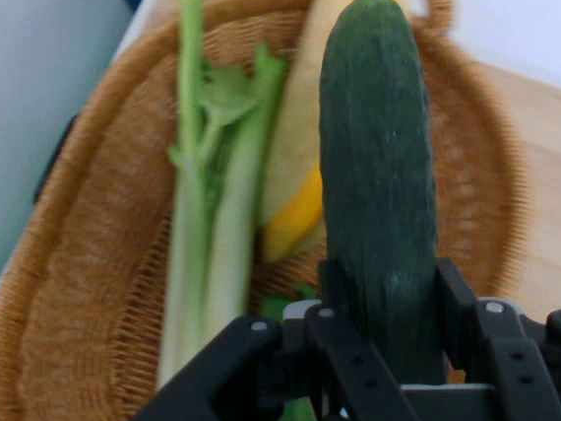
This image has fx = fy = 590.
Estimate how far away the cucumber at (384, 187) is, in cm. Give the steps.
True size: about 3.1 cm
Edge pixels: (324, 192), (433, 184)
Apparent size = sqrt((433 - 324)^2 + (192 - 184)^2) = 109 px
Depth = focal length * true size / apparent size = 590 * 3.1 / 109 = 16.8 cm
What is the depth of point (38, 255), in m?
0.364
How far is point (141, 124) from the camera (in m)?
0.391
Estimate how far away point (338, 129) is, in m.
0.171
